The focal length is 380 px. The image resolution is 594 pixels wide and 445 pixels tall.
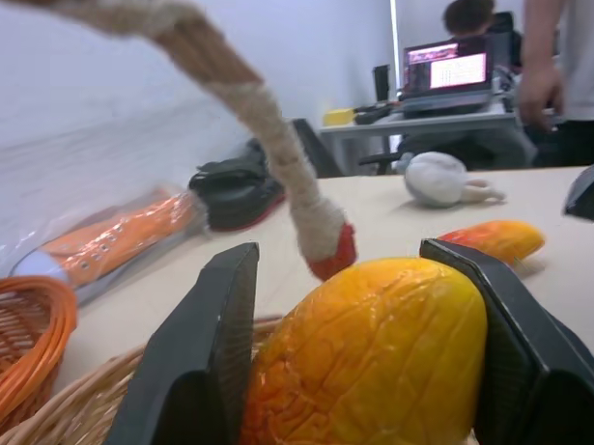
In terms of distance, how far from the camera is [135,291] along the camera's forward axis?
49.6 centimetres

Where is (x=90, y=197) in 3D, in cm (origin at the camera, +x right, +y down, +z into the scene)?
(-33.3, -4.1, 61.1)

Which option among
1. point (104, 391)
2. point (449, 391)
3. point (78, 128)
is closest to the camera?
point (449, 391)

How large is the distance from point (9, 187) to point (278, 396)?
1.955ft

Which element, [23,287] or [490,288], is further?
[23,287]

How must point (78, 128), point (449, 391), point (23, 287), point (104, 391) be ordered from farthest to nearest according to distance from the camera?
point (78, 128)
point (23, 287)
point (104, 391)
point (449, 391)

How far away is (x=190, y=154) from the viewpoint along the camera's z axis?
78.6cm

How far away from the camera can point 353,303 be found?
0.068 m

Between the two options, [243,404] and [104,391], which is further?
[104,391]

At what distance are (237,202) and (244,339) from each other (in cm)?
56.9

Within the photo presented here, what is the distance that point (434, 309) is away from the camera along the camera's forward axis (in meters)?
0.065

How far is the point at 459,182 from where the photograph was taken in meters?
0.533

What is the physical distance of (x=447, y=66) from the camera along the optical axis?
4.478ft

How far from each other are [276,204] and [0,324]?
444 millimetres

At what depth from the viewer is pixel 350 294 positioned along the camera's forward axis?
0.230ft

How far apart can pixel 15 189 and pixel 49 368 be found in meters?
0.363

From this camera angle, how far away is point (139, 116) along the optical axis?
68.7 cm

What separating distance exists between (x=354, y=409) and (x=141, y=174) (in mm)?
705

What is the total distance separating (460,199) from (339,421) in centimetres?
53.9

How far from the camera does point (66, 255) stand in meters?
0.475

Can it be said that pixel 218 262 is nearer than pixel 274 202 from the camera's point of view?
Yes

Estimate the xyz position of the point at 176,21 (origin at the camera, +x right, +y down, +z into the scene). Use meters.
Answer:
(-0.032, -0.054, 0.102)

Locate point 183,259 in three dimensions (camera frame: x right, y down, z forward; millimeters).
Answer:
(-168, 55, 568)
